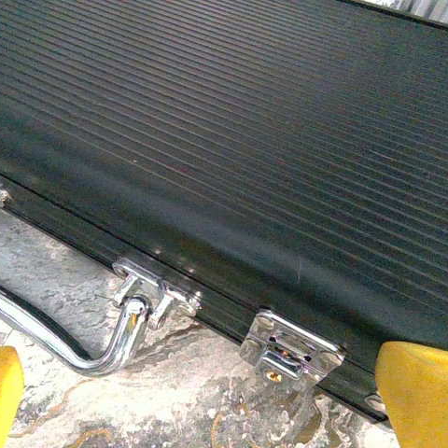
How far forward until the jaws are level with the black ribbed case located at (225, 140)? ~5.8 centimetres
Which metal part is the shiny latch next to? The curved chrome handle
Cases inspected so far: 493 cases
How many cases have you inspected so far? I have inspected 493 cases so far.
how far away is the chrome handle located at (18, 299) from the camera in this shot ~15.1 centimetres
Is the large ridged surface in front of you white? No, it's black.
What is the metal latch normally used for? It is used to fasten a case shut.
